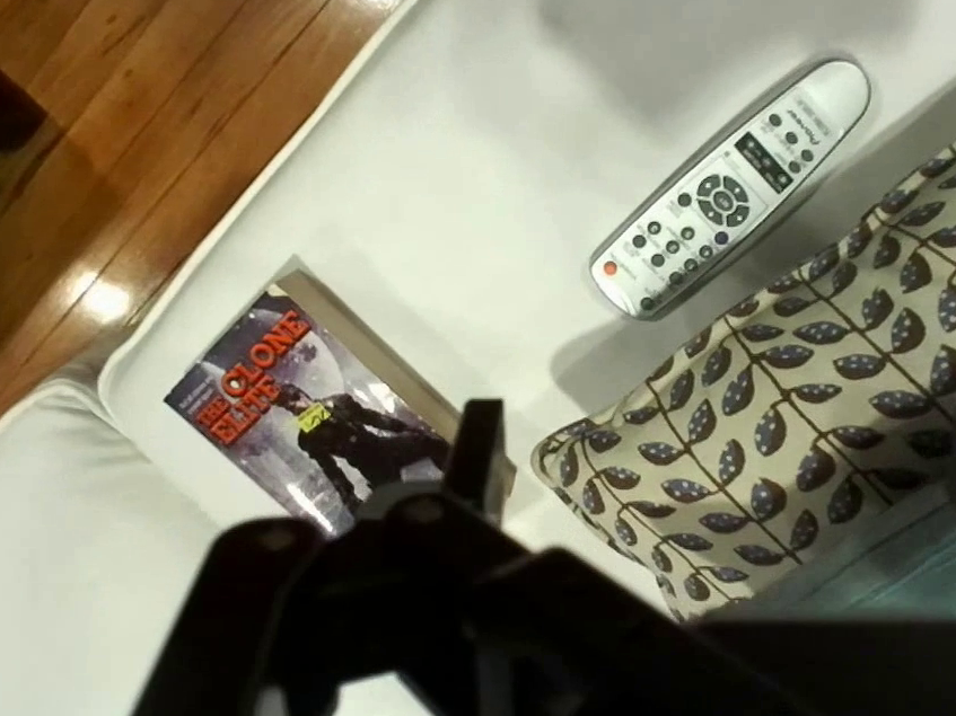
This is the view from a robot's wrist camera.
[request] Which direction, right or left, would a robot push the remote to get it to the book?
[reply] left
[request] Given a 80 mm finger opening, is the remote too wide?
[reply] nope
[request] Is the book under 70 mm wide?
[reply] nope
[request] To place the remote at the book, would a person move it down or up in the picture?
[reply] down
